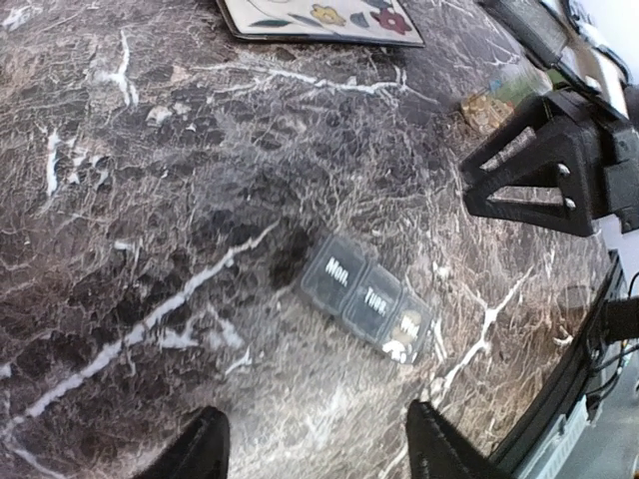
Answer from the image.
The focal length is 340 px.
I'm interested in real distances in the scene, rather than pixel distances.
The spot at pixel column 419, row 309 lies at a distance from the spot at pixel column 501, row 415 of about 155 mm.
From the lens, the spot at pixel column 143, row 185 is about 170 mm away.
The camera is separated from the spot at pixel column 419, row 309 by 197 mm.
The spot at pixel column 143, row 185 and the spot at pixel column 596, row 106 are 252 mm apart.
The 3D distance between the spot at pixel column 15, row 270 and the spot at pixel column 295, row 60 comes to 235 mm.
Between the spot at pixel column 331, row 335 and the spot at pixel column 15, row 270, the object deeper in the scene is the spot at pixel column 331, row 335.
In the comparison between the spot at pixel column 596, row 106 and the spot at pixel column 501, row 415, the closer to the camera is the spot at pixel column 596, row 106.
Looking through the camera, the spot at pixel column 295, row 60 is about 239 mm away.
